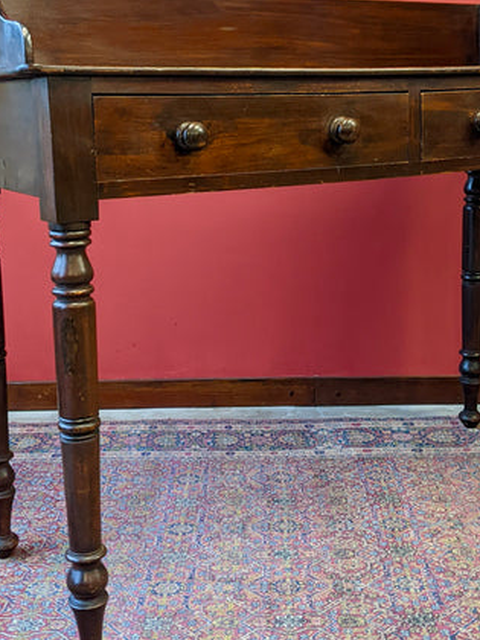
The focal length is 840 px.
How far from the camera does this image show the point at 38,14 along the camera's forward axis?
2018 mm

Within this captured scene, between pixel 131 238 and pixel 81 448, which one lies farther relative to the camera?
pixel 131 238

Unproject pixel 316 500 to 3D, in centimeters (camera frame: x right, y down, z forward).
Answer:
(20, 46, 220)

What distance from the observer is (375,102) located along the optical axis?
1.68 m

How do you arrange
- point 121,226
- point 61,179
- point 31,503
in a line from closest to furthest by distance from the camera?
point 61,179 → point 31,503 → point 121,226

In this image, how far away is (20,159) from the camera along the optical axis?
148 cm

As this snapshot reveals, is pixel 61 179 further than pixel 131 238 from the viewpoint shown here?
No

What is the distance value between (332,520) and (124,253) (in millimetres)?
1136

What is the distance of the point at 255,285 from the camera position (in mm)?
2765

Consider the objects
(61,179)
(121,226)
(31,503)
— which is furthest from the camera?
(121,226)

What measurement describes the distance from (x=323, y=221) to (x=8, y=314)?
109 cm

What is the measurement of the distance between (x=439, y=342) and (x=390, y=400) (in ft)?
0.83

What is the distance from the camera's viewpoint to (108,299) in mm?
2794

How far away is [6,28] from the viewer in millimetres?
1376

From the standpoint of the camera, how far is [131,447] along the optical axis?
2.55 m

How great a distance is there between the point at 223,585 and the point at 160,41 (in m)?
1.35

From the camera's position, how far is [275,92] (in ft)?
5.05

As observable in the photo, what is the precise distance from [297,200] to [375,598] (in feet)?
4.41

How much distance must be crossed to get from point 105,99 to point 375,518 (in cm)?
125

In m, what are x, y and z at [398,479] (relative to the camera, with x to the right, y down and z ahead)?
(0.43, 0.42, 2.30)

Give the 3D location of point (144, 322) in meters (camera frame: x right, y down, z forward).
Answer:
(-0.32, 0.00, 2.80)

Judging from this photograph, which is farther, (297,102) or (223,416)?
(223,416)

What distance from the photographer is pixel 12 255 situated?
9.13 ft
